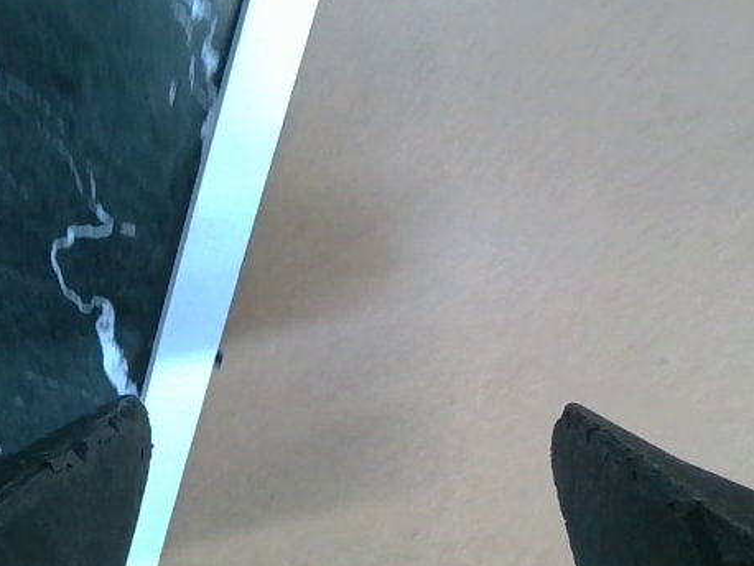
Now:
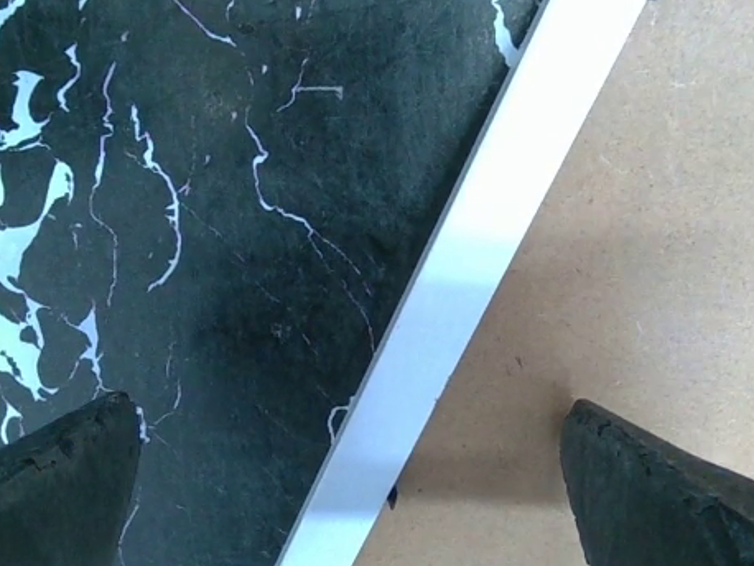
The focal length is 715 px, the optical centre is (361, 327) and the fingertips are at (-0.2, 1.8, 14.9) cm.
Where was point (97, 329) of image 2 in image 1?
out of view
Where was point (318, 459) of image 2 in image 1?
[56, 299]
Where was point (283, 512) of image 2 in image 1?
[29, 357]
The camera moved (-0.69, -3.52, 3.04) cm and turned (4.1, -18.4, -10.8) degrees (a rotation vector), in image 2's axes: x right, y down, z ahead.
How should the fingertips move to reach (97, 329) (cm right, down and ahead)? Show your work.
Match in image 1: out of view, so can't triangulate
Depth ≈ 16.7 cm
Right of the camera = (x - centre x) × depth / focal length = (97 - 361) × 16.7 / 715 = -6.2 cm
Down from the camera = (y - centre y) × depth / focal length = (329 - 327) × 16.7 / 715 = 0.0 cm
From the fingertips = (right, down, depth) - fingertips = (-6.2, 0.0, 16.7) - (-0.2, 1.8, 14.9) = (-6.0, -1.8, 1.8) cm
Between the fingers? no
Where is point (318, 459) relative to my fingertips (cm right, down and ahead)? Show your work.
Match in image 1: (56, 299)
Lens distortion: small
With the camera's turn undone = (56, 299) rotated by (-4.1, 18.4, 10.8) degrees = (306, 319)
Shift in y = 319 - 459 = -140 px
Pixels from centre = 319 - 327 = -8 px
Depth = (focal length × move down - pixels from centre × move ahead) / shift = (715 × (-3.52) - (-8) × 3.04) / (-140) = (-2516.8 - (-24.32)) / (-140) = -2492.48 / (-140) = 17.8 cm
Right of the camera = (x - centre x) × depth / focal length = (318 - 361) × 17.8 / 715 = -1.1 cm
Down from the camera = (y - centre y) × depth / focal length = (459 - 327) × 17.8 / 715 = 3.3 cm
From the fingertips = (right, down, depth) - fingertips = (-1.1, 3.3, 17.8) - (-0.2, 1.8, 14.9) = (-0.9, 1.5, 2.9) cm
Between the fingers? no
